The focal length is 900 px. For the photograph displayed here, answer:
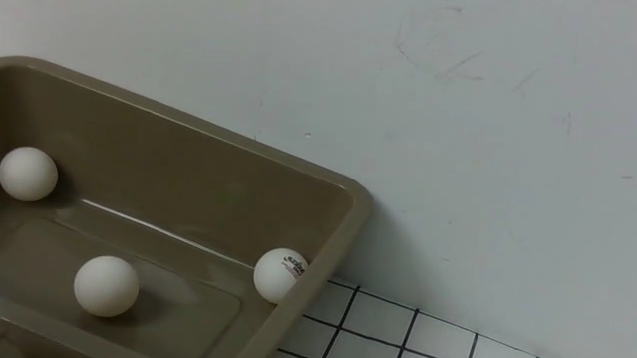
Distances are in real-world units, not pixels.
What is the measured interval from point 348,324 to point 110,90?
0.776 ft

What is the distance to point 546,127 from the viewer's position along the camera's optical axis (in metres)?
0.55

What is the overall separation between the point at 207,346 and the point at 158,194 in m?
0.13

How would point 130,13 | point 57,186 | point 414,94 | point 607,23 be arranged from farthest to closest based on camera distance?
point 57,186, point 130,13, point 414,94, point 607,23

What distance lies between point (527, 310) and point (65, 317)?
318 millimetres

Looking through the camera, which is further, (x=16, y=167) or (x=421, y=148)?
(x=16, y=167)

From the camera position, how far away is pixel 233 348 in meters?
0.62

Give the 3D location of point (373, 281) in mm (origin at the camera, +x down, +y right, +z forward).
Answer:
(77, 41, 678)

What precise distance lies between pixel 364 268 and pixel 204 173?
13.5cm

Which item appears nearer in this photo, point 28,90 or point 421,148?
point 421,148

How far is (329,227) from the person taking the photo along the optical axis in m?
0.64

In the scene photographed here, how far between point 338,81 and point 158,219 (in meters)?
0.20

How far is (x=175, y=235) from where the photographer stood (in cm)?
70.0

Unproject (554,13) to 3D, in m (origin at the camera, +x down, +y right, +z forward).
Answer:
(-0.093, 0.132, 0.507)

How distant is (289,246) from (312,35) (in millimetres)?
162

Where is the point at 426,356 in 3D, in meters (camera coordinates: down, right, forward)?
(0.126, 0.076, 0.633)

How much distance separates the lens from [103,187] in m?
0.71

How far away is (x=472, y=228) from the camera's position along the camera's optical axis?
24.12 inches

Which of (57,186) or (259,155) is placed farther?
(57,186)

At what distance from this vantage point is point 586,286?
1.962ft

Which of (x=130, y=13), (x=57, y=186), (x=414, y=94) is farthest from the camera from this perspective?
(x=57, y=186)

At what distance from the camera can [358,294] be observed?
0.67 meters

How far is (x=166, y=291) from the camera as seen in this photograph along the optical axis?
0.65m
